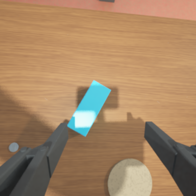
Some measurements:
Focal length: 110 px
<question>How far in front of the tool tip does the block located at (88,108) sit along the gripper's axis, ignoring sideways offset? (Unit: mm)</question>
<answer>67mm forward.</answer>
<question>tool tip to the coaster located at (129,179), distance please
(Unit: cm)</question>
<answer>17.6cm.</answer>
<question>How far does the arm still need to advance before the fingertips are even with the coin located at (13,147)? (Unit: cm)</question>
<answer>7.2cm or so.</answer>
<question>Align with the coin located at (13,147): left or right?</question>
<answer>Left, judging by the image.</answer>
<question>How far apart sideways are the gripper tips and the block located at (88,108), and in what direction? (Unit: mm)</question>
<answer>Just about 27mm to the left.</answer>
